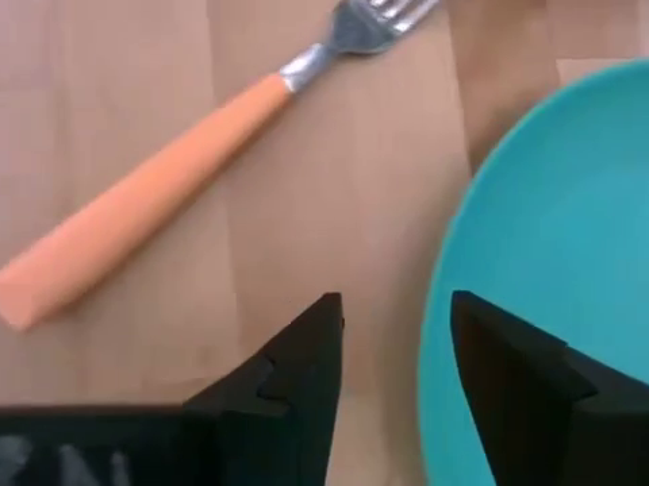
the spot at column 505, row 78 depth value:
17.6 cm
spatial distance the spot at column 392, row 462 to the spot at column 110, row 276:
11.5 cm
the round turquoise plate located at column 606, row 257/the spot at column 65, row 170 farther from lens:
the round turquoise plate located at column 606, row 257
